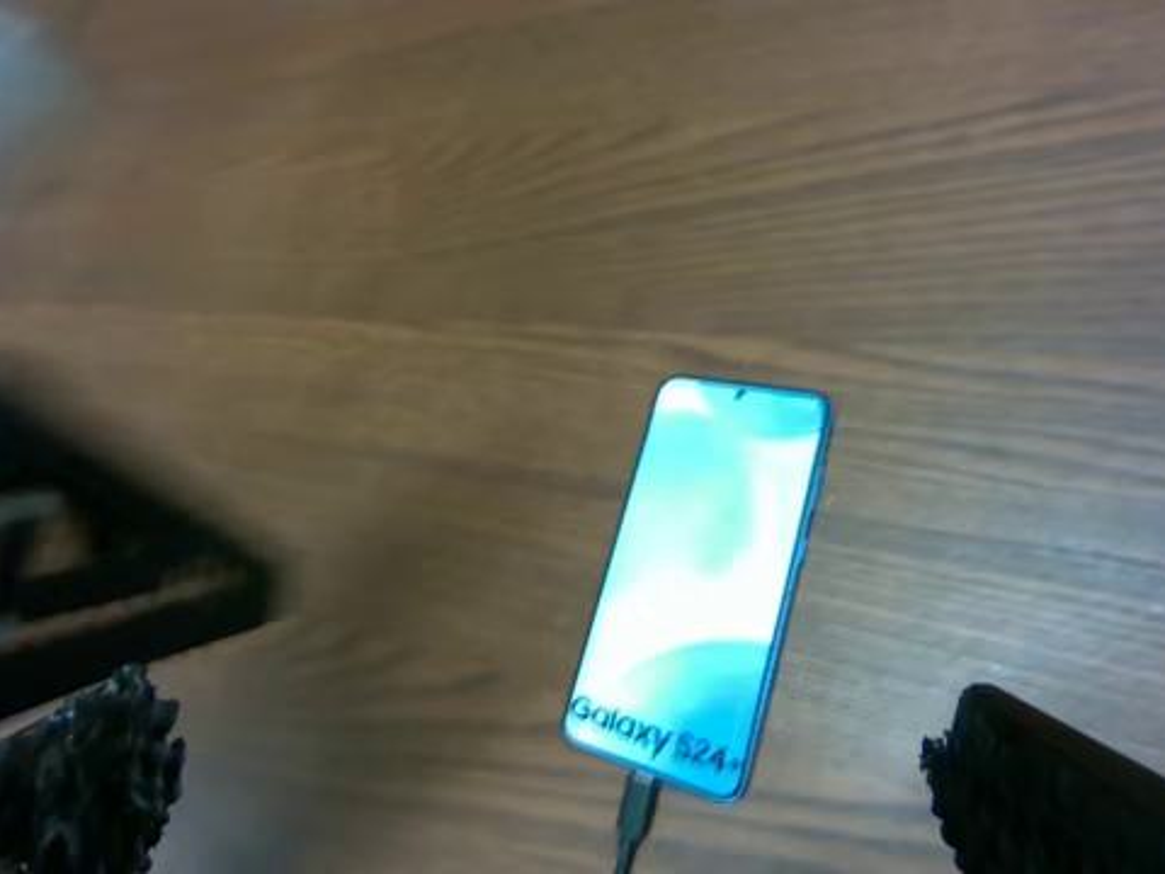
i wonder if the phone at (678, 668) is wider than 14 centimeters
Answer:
no
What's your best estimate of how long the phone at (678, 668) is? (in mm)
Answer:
156 millimeters
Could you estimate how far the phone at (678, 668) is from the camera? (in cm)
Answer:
29.9 centimeters
